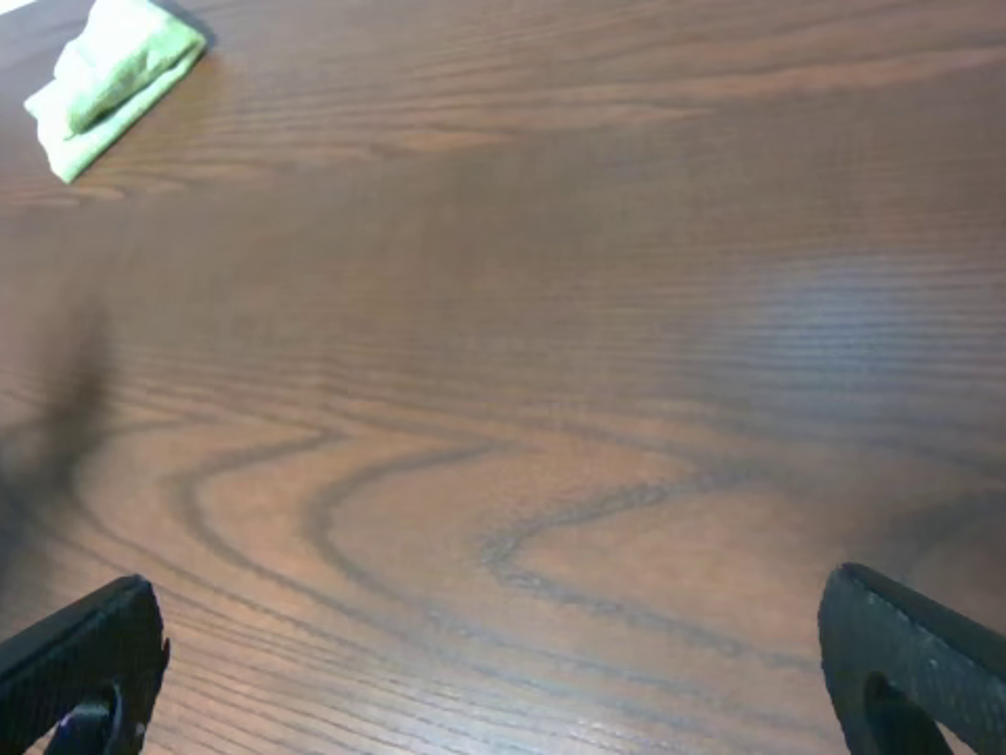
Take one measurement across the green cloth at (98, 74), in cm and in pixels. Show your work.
Real span ≈ 8.8 cm
Edges: (68, 44), (139, 115)
Apparent span = √((139 - 68)² + (115 - 44)²) = 100 px
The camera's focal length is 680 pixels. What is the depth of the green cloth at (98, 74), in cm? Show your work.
Distance from the camera = focal length × real span / apparent span = 680 × 8.8 / 100 = 59.8 cm
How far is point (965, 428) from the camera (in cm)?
22.9
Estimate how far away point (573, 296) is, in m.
0.317
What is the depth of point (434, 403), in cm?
32.5
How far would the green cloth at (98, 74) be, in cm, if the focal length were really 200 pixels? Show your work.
Distance from the camera = focal length × real span / apparent span = 200 × 8.8 / 100 = 17.6 cm
